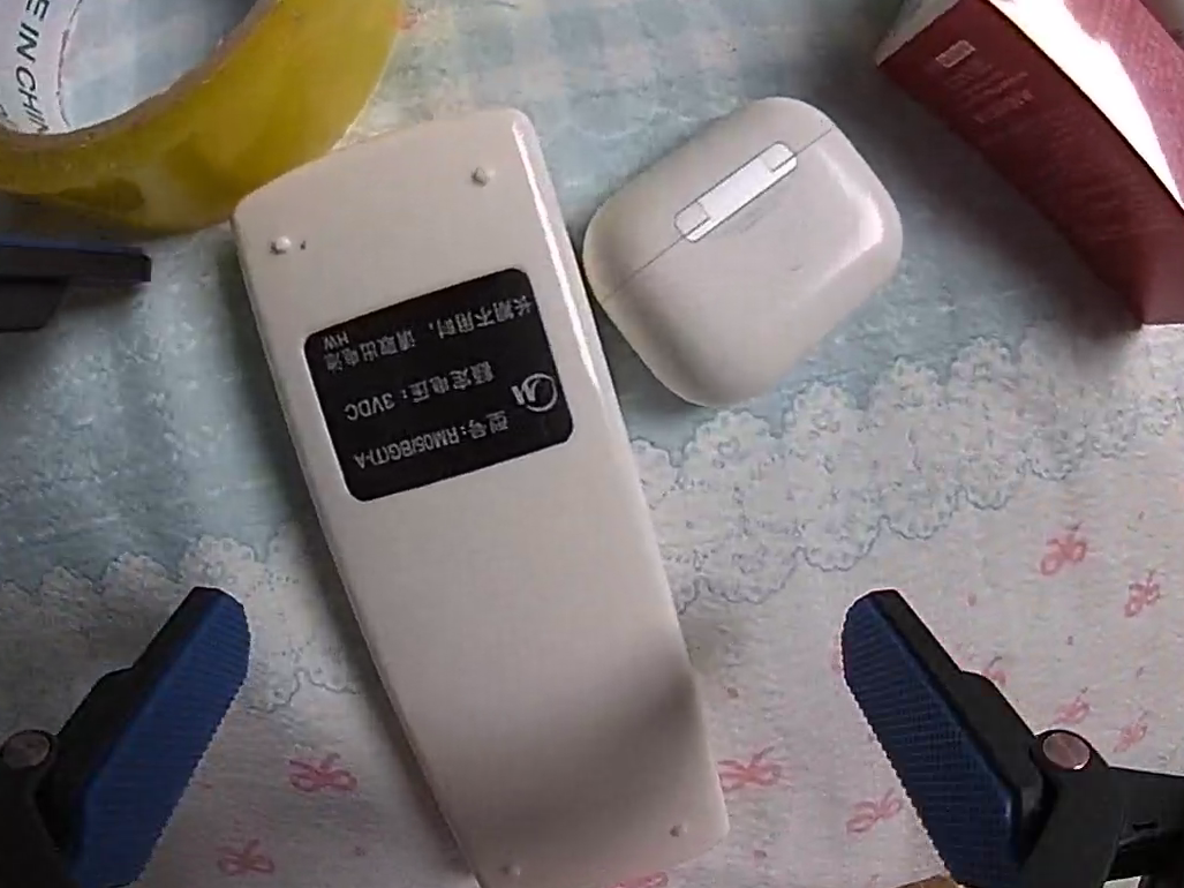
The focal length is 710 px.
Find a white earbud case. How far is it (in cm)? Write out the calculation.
Position in the image: (766, 230)
Opposite edges: (669, 154), (819, 342)
Size in the image = sqrt((819 - 669)**2 + (342 - 154)**2) = 241 px
Actual size ~ 4.2 cm
Depth = focal length * actual size / size in the image = 710 * 4.2 / 241 = 12.4 cm
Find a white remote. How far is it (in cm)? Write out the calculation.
Position in the image: (432, 350)
Opposite edges: (334, 558), (635, 469)
Size in the image = sqrt((635 - 334)**2 + (558 - 469)**2) = 314 px
Actual size ~ 5.4 cm
Depth = focal length * actual size / size in the image = 710 * 5.4 / 314 = 12.2 cm
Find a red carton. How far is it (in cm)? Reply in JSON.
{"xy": [1022, 37], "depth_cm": 9.4}
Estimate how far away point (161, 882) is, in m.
0.133
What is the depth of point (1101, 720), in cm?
13.7
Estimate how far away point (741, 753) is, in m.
0.137
